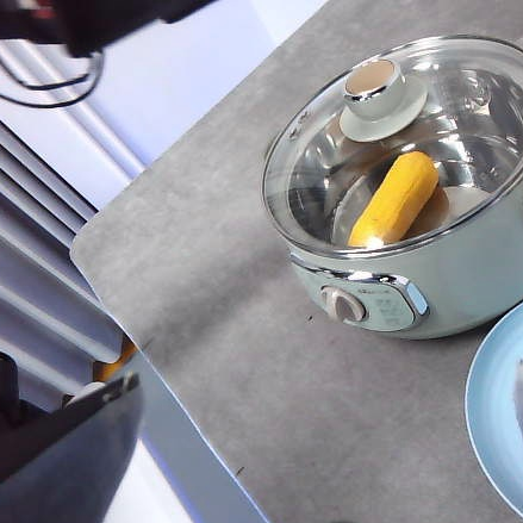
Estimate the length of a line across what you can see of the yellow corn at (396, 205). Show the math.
Physical size ≈ 4.2 cm
Edges: (375, 191), (415, 217)
Size in the image = √((415 - 375)² + (217 - 191)²) = 48 px
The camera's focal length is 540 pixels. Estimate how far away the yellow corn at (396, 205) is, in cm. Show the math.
Depth = focal length × physical size / size in the image = 540 × 4.2 / 48 = 47.2 cm
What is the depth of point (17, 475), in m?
0.083
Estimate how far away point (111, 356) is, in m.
1.714
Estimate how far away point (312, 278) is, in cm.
41.2
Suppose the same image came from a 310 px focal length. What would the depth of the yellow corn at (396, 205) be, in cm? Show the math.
Depth = focal length × physical size / size in the image = 310 × 4.2 / 48 = 27.1 cm
